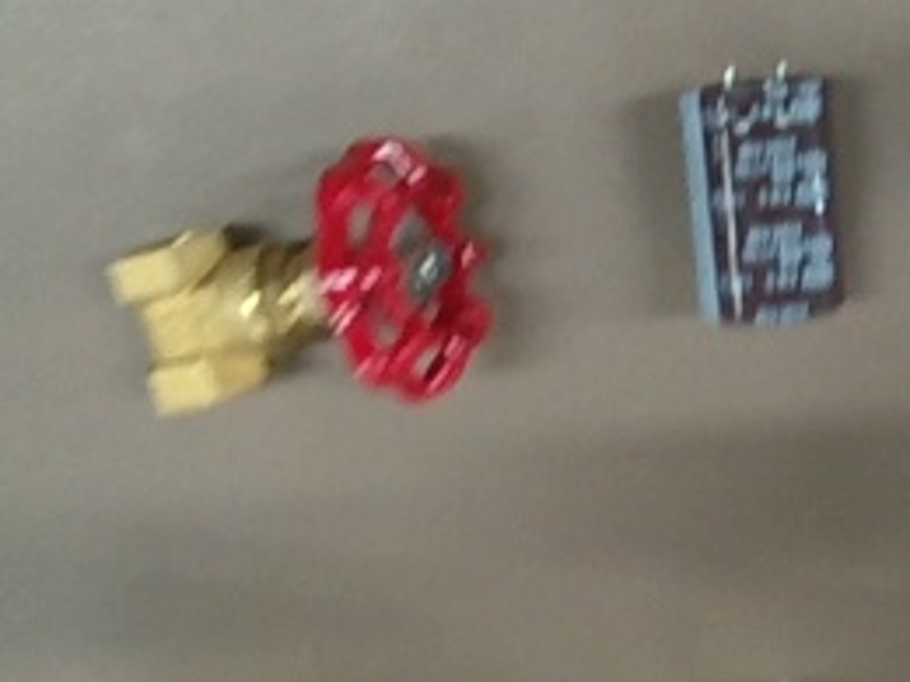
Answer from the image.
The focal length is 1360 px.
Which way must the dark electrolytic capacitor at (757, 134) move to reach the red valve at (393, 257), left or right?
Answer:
left
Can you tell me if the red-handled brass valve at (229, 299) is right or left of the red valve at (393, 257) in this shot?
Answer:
left
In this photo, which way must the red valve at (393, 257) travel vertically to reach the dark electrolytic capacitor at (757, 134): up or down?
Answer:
up
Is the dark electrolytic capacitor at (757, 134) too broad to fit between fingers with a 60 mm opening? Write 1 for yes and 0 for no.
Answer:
0
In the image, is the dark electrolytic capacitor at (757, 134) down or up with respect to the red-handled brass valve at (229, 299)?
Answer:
up
